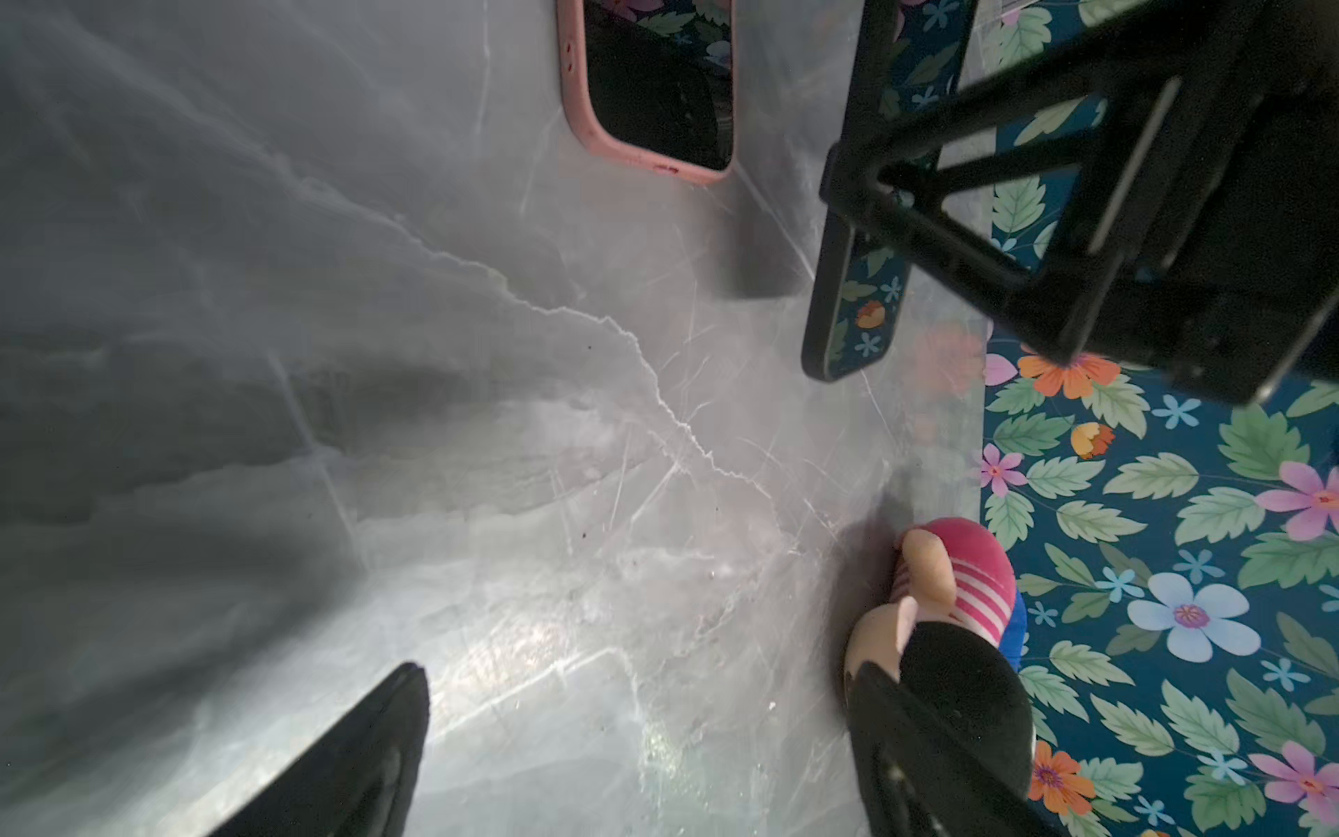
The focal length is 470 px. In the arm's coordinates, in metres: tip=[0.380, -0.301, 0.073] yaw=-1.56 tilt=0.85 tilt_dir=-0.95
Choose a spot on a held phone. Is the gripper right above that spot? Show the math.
Held phone: at (862, 290)
Spot straight below the gripper: (498, 607)
Error right in the image ≈ 0.127 m
Error up in the image ≈ 0.099 m
Image right, in the arm's axes = (cos(yaw), sin(yaw)) = (cos(-1.56), sin(-1.56)) = (0.011, -1.000)
Image up, in the arm's axes = (-sin(yaw), cos(yaw)) = (1.000, 0.011)
Move = error right * image right + error up * image up = 0.127 * (0.011, -1.000) + 0.099 * (1.000, 0.011) = (0.100, -0.126) m
Goal = tip + move = (0.380, -0.301) + (0.100, -0.126) = (0.480, -0.427) m
Length of the move = sqrt(0.100^2 + (-0.126)^2) = 0.161 m
Lined up (within 0.02 m)? 0.161 >= 0.02, so no
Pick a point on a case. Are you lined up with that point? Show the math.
Case: at (653, 95)
Spot straight below the gripper: (498, 607)
Error right in the image ≈ 0.046 m
Error up in the image ≈ 0.151 m
Image right, in the arm's axes = (cos(yaw), sin(yaw)) = (cos(-1.56), sin(-1.56)) = (0.011, -1.000)
Image up, in the arm's axes = (-sin(yaw), cos(yaw)) = (1.000, 0.011)
Move = error right * image right + error up * image up = 0.046 * (0.011, -1.000) + 0.151 * (1.000, 0.011) = (0.152, -0.044) m
Goal = tip + move = (0.380, -0.301) + (0.152, -0.044) = (0.532, -0.345) m
Length of the move = sqrt(0.152^2 + (-0.044)^2) = 0.158 m
Lined up (within 0.02 m)? 0.158 >= 0.02, so no
